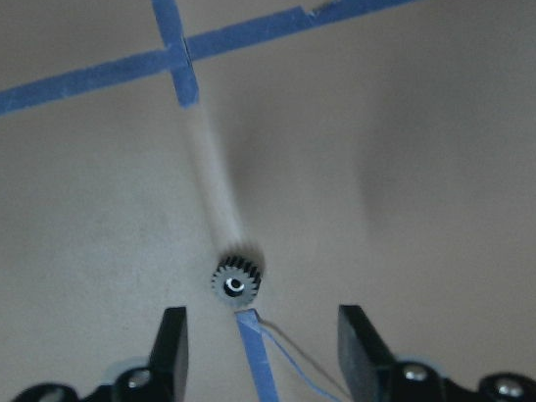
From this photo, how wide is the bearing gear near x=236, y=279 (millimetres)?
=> The true width of the bearing gear near x=236, y=279 is 22 millimetres.
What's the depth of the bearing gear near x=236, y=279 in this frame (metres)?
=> The bearing gear near x=236, y=279 has a depth from the camera of 0.217 metres.
